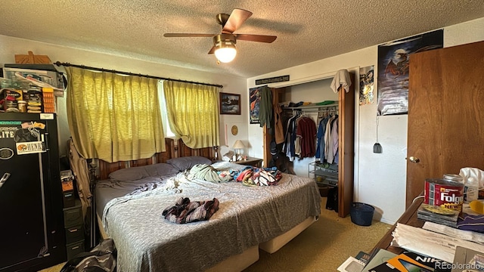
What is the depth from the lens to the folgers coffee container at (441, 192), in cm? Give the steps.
Opposite edges: (423, 192), (463, 192)
Physical size parallel to the image plane ~ 18.4 cm
Size in the image = 463 - 423 = 40 px
Focal length ~ 210 px
Distance = focal length * physical size / size in the image = 210 * 18.4 / 40 = 96.6 cm
